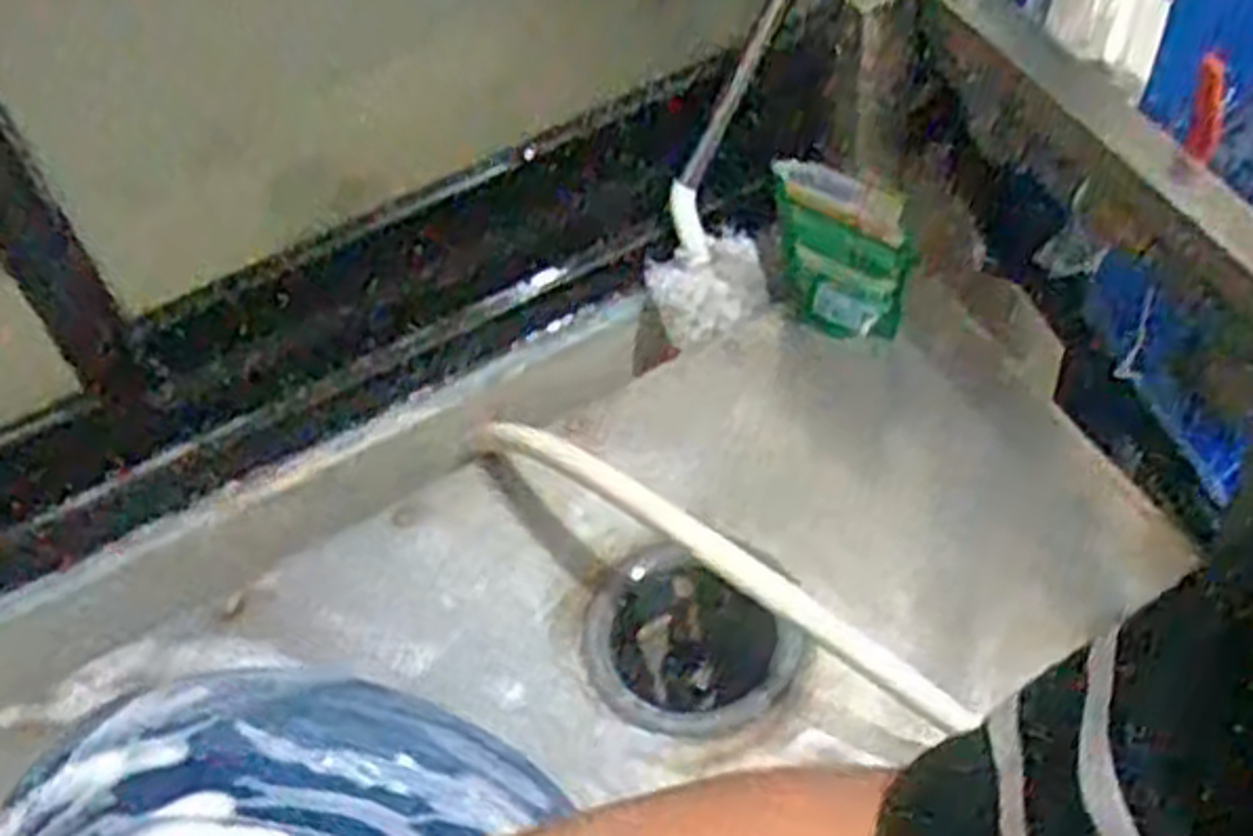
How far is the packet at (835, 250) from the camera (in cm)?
89.3
